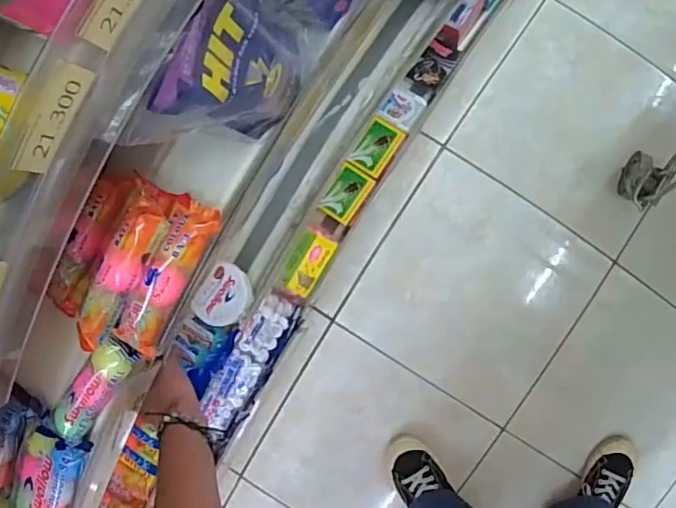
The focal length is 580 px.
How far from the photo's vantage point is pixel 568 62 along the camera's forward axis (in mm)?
1053

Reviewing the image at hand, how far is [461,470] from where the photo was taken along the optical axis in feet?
3.57

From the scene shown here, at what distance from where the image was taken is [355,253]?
113.0cm

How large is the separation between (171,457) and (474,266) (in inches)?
29.63

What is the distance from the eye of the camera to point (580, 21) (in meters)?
1.05

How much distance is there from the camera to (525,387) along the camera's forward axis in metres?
1.10

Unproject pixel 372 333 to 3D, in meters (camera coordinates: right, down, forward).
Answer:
(0.069, 0.159, 1.141)

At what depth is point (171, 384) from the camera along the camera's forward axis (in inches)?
24.52

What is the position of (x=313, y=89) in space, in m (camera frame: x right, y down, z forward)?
(-0.024, -0.144, 0.487)

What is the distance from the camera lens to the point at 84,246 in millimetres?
490

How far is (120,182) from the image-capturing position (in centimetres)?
49.5

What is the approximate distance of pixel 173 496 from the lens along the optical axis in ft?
1.47

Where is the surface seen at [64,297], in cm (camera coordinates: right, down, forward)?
(-25.6, 3.2, 49.2)

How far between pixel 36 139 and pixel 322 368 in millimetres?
982

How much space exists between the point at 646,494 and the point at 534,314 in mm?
485
